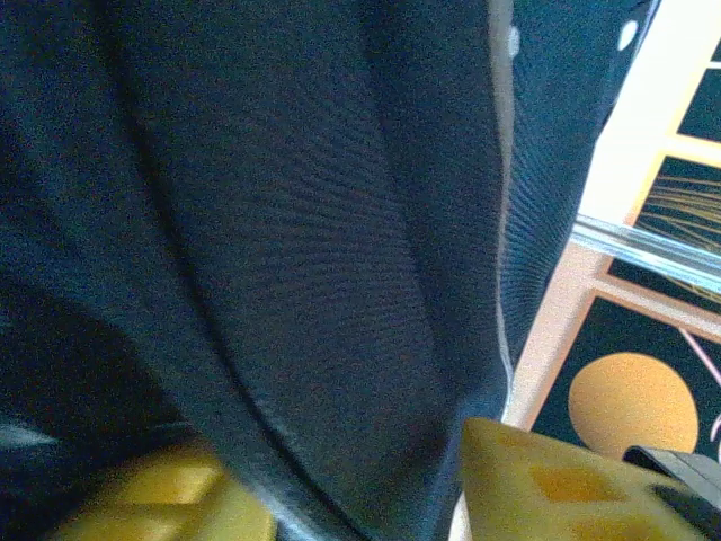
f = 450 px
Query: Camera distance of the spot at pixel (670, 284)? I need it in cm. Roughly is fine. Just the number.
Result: 74
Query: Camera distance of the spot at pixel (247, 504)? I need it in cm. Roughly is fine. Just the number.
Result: 6
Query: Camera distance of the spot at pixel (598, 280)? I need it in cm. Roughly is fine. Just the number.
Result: 77
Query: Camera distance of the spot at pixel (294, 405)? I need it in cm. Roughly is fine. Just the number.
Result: 7
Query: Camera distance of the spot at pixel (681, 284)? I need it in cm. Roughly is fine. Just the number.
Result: 73
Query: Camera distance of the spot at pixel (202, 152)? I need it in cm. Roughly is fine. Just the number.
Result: 6
